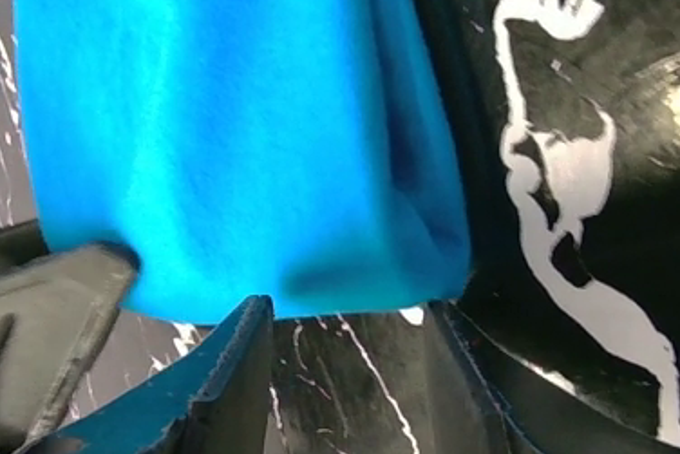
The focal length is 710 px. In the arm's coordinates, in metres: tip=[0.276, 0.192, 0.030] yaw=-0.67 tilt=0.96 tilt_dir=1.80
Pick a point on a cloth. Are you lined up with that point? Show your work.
Cloth: at (232, 114)
Where the gripper would land if it went straight down: (346, 315)
Error right in the image ≈ -0.023 m
Error up in the image ≈ 0.040 m
Image right, in the arm's axes = (cos(yaw), sin(yaw)) = (cos(-0.67), sin(-0.67)) = (0.784, -0.621)
Image up, in the arm's axes = (-sin(yaw), cos(yaw)) = (0.621, 0.784)
Move = error right × image right + error up × image up = -0.023 × (0.784, -0.621) + 0.040 × (0.621, 0.784) = (0.007, 0.046) m
Target = tip + move = (0.276, 0.192) + (0.007, 0.046) = (0.283, 0.238) m
Distance to move = √(0.007² + 0.046²) = 0.047 m
Lined up (within 0.02 m)? 0.047 ≥ 0.02, so no
